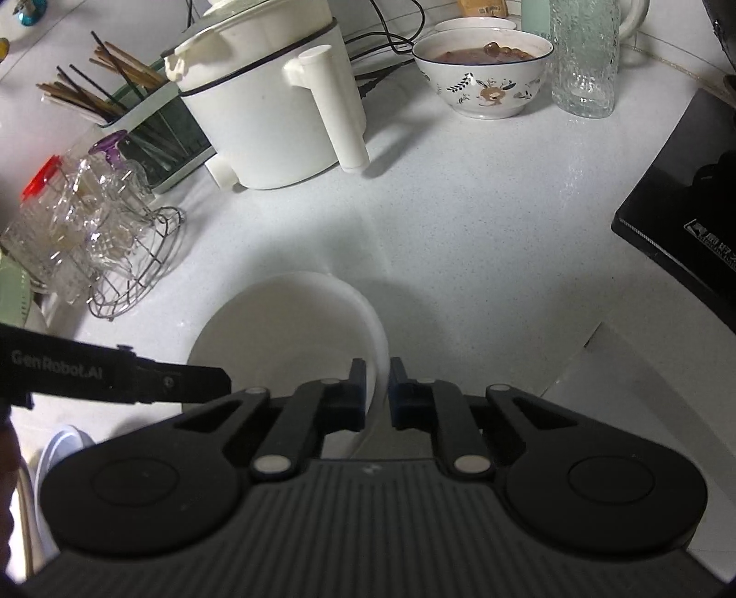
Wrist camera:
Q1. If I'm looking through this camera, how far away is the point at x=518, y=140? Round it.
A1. 29 cm.

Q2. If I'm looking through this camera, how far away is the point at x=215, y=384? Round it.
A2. 13 cm.

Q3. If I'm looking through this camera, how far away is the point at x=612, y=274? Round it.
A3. 19 cm.

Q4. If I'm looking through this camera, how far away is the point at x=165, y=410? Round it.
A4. 21 cm.

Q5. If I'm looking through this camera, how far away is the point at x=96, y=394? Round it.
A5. 8 cm.

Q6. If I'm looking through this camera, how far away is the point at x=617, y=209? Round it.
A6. 21 cm.

